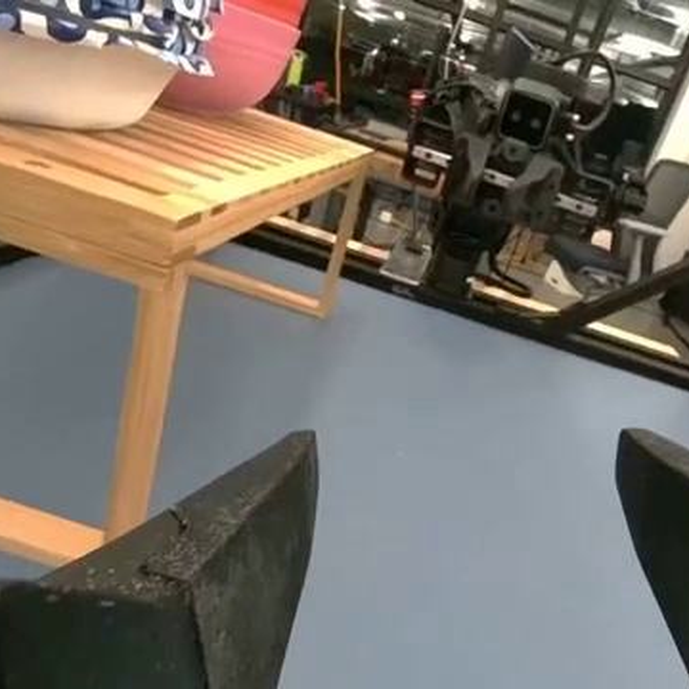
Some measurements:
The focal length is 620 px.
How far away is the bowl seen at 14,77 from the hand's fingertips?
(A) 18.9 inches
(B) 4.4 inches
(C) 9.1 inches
(C)
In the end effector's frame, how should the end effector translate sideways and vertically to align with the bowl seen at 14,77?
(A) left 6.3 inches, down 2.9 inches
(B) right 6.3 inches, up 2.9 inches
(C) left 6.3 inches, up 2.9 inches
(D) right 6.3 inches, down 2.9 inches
(C)
